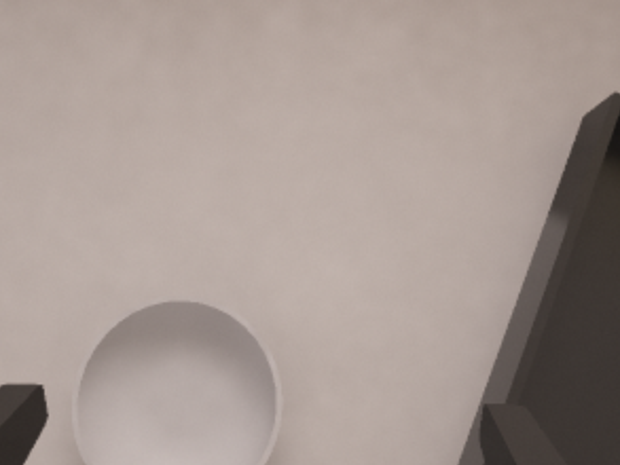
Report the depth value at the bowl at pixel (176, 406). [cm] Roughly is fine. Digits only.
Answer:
32
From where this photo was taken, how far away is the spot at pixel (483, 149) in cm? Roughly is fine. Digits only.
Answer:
35
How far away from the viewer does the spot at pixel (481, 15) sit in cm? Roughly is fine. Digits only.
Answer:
36
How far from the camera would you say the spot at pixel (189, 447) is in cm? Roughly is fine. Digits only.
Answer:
32
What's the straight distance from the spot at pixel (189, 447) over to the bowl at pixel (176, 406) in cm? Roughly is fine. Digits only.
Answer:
2
